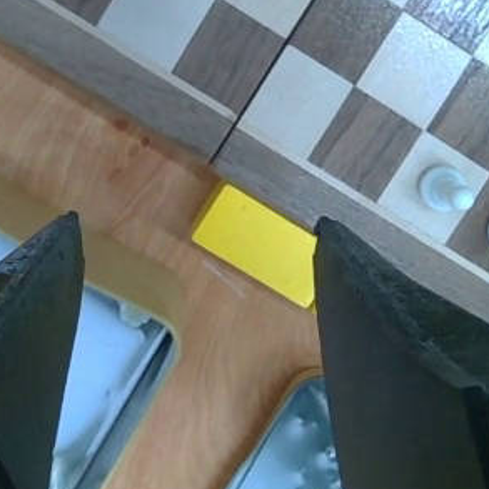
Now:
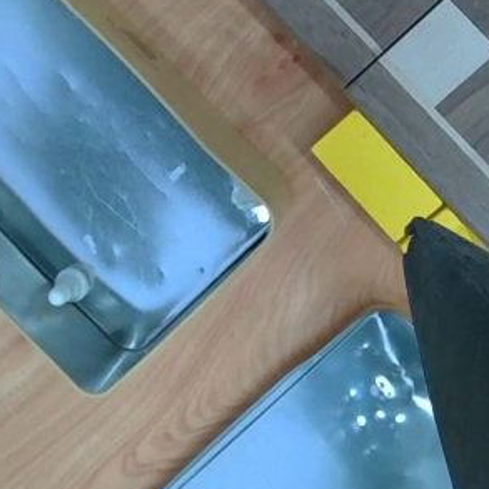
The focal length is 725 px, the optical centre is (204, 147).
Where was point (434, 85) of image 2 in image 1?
[301, 137]
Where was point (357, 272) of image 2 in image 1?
[273, 345]
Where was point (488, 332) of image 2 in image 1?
on the gripper
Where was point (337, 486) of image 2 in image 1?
out of view
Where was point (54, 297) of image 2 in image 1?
out of view
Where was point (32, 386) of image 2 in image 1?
out of view
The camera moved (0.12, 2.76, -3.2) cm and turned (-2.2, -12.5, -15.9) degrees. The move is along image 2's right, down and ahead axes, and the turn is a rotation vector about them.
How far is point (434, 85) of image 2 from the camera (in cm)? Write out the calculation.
Match in image 1: (301, 137)
Lens distortion: small
With the camera's turn undone = (301, 137) rotated by (2.2, 12.5, 15.9) degrees = (471, 159)
Shift in y = 159 − 85 = 74 px
Pixels from centre = 159 − 147 = 12 px
Depth = (focal length × move down − pixels from centre × move ahead) ÷ shift = (725 × 2.76 − 12 × (-3.2)) ÷ 74 = (2001 − (-38.4)) ÷ 74 = 2039.4 ÷ 74 = 27.6 cm
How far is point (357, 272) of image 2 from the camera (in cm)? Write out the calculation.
Match in image 1: (273, 345)
Lens distortion: small
With the camera's turn undone = (273, 345) rotated by (2.2, 12.5, 15.9) degrees = (379, 356)
Shift in y = 356 − 272 = 84 px
Pixels from centre = 356 − 147 = 209 px
Depth = (focal length × move down − pixels from centre × move ahead) ÷ shift = (725 × 2.76 − 209 × (-3.2)) ÷ 84 = (2001 − (-668.8)) ÷ 84 = 2669.8 ÷ 84 = 31.8 cm
